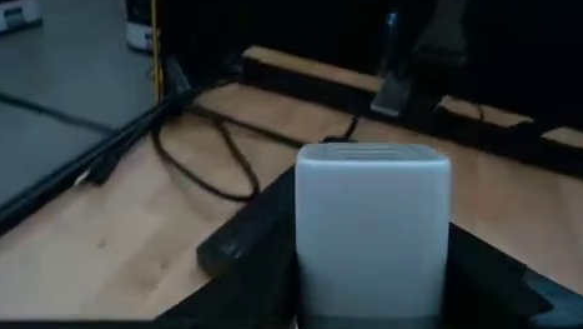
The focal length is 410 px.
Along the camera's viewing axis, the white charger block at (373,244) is 8.2 cm out.
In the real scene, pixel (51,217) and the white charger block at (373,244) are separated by 47.6 cm, point to point.
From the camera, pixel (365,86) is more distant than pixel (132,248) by 31.3 cm.
